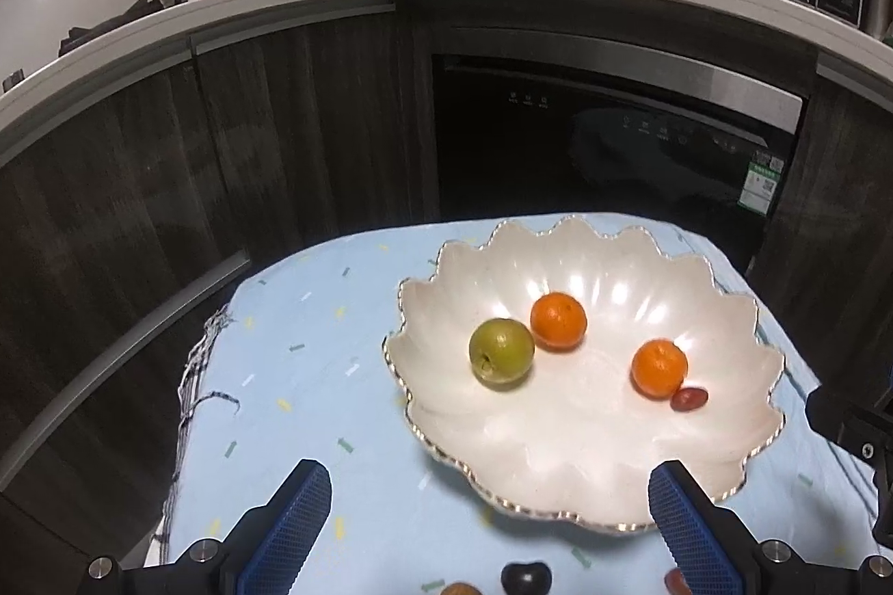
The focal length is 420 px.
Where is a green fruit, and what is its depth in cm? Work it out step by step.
Position in the image: (501, 354)
Edge pixels: (501, 318), (501, 388)
Size in the image = 388 - 318 = 70 px
Actual size ≈ 5.2 cm
Depth = focal length * actual size / size in the image = 420 * 5.2 / 70 = 31.2 cm
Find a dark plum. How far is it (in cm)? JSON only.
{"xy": [526, 582], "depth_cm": 20.2}
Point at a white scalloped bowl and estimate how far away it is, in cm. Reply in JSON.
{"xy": [733, 321], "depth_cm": 30.0}
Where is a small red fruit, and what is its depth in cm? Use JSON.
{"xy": [688, 399], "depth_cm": 28.7}
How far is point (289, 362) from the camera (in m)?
0.34
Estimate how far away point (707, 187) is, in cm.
48.6
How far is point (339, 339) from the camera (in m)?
0.35
